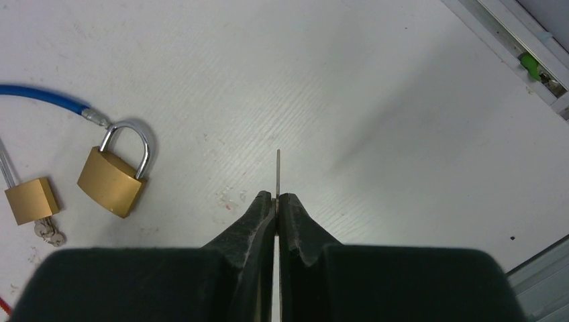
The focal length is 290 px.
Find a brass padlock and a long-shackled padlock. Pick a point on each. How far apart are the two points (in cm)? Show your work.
Brass padlock: at (111, 182), depth: about 30.6 cm
Long-shackled padlock: at (30, 197), depth: about 33.1 cm
Offset across the image: about 11.2 cm
Depth offset = 33.1 - 30.6 = 2.5 cm
Distance = sqrt(offset across the image^2 + depth offset^2) = sqrt(11.2^2 + 2.5^2) = 11.5 cm
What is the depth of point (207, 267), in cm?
3.9
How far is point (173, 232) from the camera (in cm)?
31.9
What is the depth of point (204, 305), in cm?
3.7
